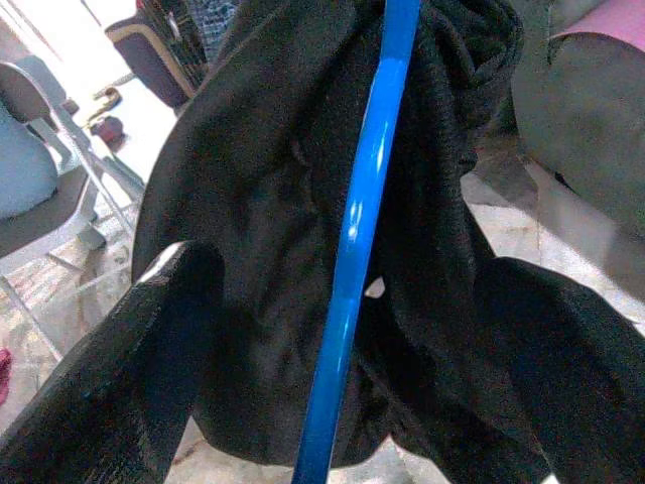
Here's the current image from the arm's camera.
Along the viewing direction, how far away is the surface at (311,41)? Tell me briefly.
Maybe 11.8 cm.
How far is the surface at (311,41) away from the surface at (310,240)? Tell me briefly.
Somewhere around 6.7 cm.
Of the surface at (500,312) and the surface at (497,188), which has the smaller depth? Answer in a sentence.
It looks like the surface at (500,312) is nearer.
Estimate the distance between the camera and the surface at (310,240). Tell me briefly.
Roughly 15.1 cm.
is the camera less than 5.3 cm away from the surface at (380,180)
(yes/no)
No
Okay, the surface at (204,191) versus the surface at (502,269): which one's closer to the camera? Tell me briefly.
Should be the surface at (502,269).
